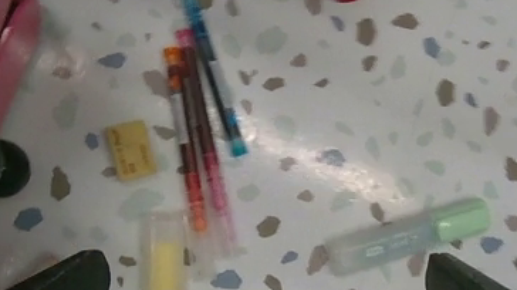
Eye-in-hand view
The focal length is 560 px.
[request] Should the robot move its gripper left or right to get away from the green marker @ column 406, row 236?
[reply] left
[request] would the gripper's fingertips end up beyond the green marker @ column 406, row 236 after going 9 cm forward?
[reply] no
